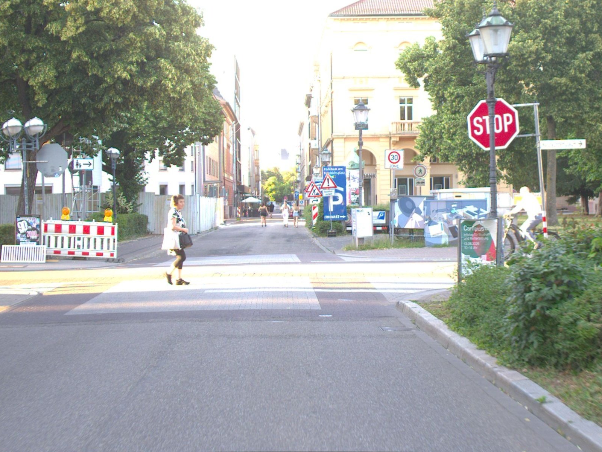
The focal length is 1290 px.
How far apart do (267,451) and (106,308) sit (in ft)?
39.9

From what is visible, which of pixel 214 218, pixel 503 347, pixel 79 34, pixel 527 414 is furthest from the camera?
pixel 214 218

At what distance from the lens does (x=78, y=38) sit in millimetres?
35976

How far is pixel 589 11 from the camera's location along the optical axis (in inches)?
1942

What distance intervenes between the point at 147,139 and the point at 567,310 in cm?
4965

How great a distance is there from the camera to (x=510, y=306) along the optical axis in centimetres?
1150

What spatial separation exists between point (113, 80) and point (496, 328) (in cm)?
2634

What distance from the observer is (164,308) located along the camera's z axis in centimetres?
1975

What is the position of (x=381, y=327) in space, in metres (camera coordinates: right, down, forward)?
(1.05, 1.31, 16.86)

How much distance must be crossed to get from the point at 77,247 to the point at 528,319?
26.3m

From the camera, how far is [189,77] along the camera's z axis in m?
37.0

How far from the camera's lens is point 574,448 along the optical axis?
817 centimetres

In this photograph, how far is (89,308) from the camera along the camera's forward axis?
65.4 feet

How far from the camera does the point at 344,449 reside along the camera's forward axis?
321 inches

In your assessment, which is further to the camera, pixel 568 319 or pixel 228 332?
pixel 228 332

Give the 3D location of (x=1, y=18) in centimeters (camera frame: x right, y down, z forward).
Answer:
(-817, -562, 3518)

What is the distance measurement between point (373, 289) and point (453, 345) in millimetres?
8839

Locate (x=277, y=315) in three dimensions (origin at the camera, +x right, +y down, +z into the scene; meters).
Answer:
(-0.33, 1.26, 18.23)

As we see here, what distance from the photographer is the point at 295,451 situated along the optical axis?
8.11m

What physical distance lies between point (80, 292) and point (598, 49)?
3111 centimetres

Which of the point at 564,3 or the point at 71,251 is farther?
the point at 564,3

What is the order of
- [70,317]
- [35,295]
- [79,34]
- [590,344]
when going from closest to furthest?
[590,344], [70,317], [35,295], [79,34]
